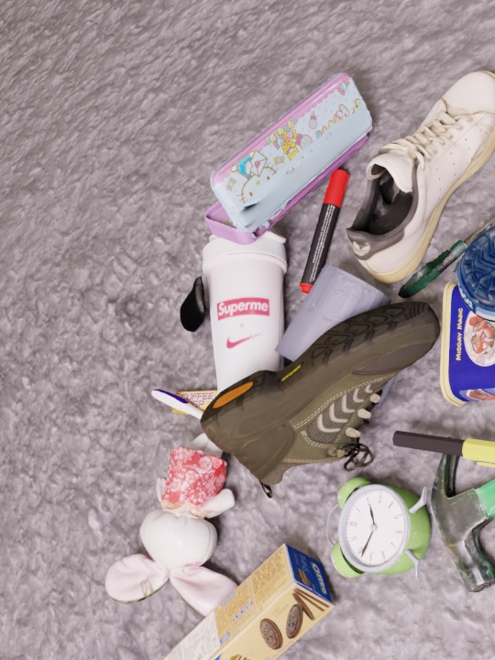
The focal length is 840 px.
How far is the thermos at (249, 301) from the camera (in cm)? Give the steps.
Edge pixels: (212, 236), (226, 388)
Actual span parallel to the image plane ≈ 16.8 cm
Span in the image = sqrt((226 - 212)^2 + (388 - 236)^2) = 153 px
Distance = focal length * actual span / span in the image = 840 * 16.8 / 153 = 92.2 cm
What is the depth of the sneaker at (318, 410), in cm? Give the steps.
Edge pixels: (219, 448), (439, 321)
Actual span parallel to the image plane ≈ 23.5 cm
Span in the image = sqrt((439 - 219)^2 + (448 - 321)^2) = 254 px
Distance = focal length * actual span / span in the image = 840 * 23.5 / 254 = 77.7 cm
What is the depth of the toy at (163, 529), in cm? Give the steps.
Edge pixels: (205, 437), (117, 601)
Actual span parallel to the image plane ≈ 19.9 cm
Span in the image = sqrt((205 - 117)^2 + (601 - 437)^2) = 186 px
Distance = focal length * actual span / span in the image = 840 * 19.9 / 186 = 89.9 cm
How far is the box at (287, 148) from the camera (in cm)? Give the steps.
Edge pixels: (208, 228), (362, 97)
Actual span parallel to the image plane ≈ 21.7 cm
Span in the image = sqrt((362 - 208)^2 + (228 - 97)^2) = 202 px
Distance = focal length * actual span / span in the image = 840 * 21.7 / 202 = 90.2 cm
